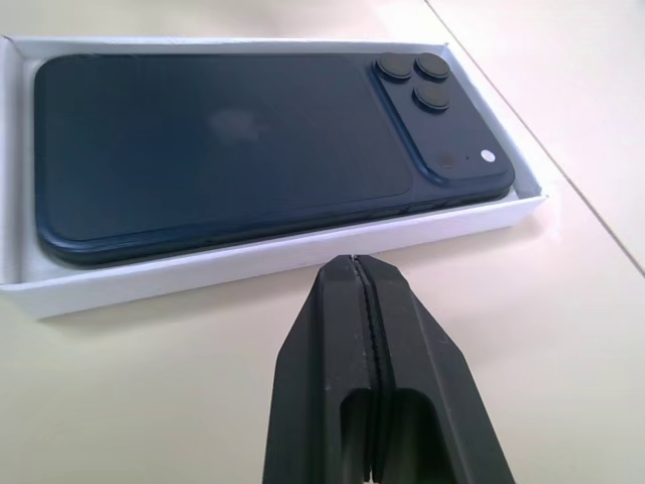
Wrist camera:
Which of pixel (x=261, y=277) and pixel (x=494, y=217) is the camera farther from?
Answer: pixel (x=494, y=217)
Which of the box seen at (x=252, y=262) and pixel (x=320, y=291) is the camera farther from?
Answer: box seen at (x=252, y=262)
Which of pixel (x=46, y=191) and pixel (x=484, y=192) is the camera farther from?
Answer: pixel (x=484, y=192)
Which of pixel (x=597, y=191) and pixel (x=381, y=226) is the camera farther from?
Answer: pixel (x=597, y=191)
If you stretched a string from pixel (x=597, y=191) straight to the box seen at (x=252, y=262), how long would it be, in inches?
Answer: 8.3
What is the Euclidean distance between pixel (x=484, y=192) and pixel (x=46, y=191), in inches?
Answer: 6.4
